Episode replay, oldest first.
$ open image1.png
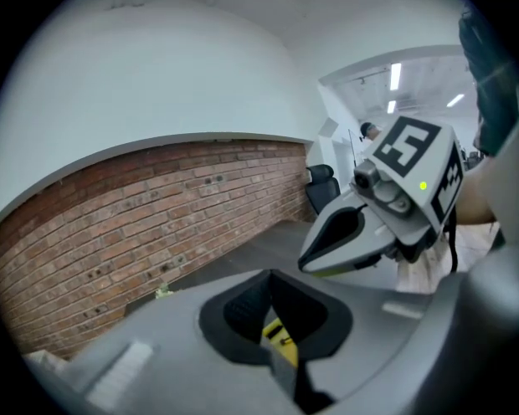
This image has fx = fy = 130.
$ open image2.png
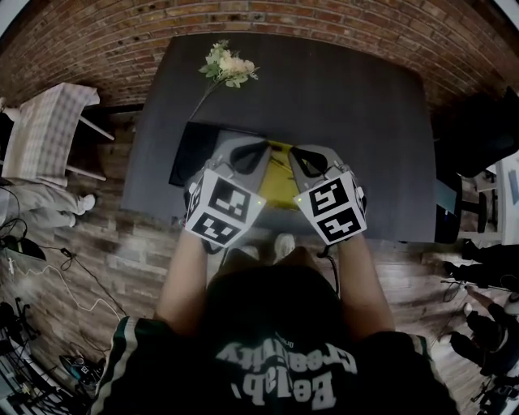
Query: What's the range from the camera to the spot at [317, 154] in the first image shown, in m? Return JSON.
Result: {"value_m": 1.230}
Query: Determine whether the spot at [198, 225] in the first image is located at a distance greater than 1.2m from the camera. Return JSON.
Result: {"value": false}
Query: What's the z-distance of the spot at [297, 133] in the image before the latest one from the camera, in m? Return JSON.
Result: {"value_m": 0.989}
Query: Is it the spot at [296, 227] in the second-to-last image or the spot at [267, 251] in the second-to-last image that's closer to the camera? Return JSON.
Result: {"value": "spot at [267, 251] in the second-to-last image"}
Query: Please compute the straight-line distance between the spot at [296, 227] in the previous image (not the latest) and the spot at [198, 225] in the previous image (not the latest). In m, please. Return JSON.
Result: {"value_m": 0.627}
